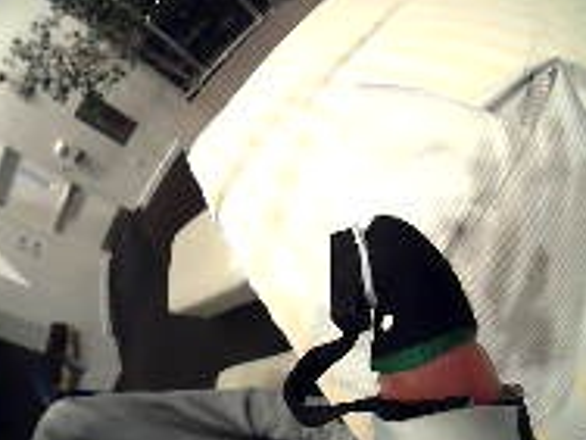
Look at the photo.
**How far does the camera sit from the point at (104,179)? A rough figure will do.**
The depth of the point at (104,179) is 226 centimeters.

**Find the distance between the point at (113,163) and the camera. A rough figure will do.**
Along the camera's viewing axis, the point at (113,163) is 225 centimeters out.

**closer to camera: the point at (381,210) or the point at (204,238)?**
Depth-wise, of the point at (381,210) and the point at (204,238), the nearer is the point at (381,210).

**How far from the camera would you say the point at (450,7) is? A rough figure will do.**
The distance between the camera and the point at (450,7) comes out to 32 centimeters.

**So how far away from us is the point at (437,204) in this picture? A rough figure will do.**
In camera coordinates, the point at (437,204) has a depth of 22 centimeters.

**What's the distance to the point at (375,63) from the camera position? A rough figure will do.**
Looking through the camera, the point at (375,63) is about 38 centimeters away.

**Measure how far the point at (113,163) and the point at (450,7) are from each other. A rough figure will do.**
The distance from the point at (113,163) to the point at (450,7) is 302 centimeters.

